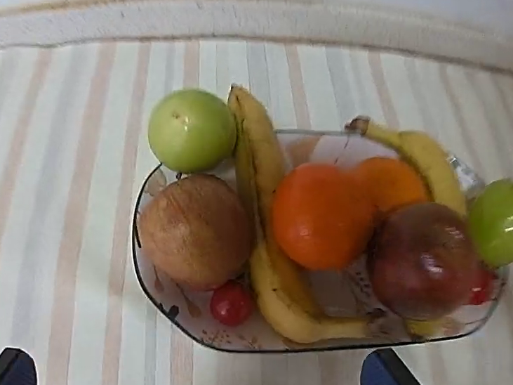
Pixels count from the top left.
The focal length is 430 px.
**Panning a tight window horizontally from the red apple toward the brown round fruit at (x=197, y=231): is that a pan to the right or left?**
left

**Mirror the photo across its vertical centre line. From the red apple, which way is the brown round fruit at (x=197, y=231) now, left or right?**
right

